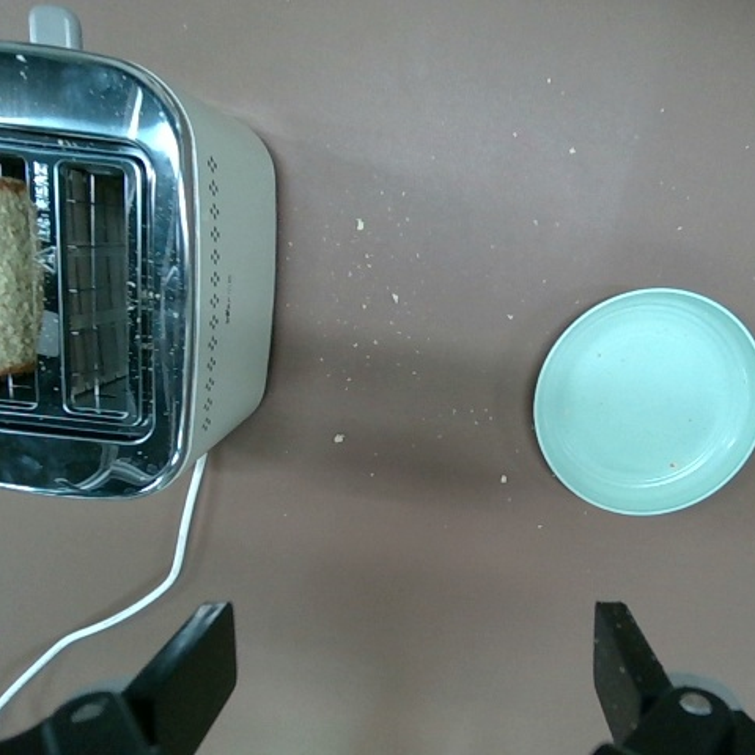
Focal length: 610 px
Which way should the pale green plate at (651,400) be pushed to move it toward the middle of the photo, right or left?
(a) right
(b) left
(b)
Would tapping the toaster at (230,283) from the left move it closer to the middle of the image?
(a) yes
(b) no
(a)
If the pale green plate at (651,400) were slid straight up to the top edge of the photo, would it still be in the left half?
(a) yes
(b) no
(b)
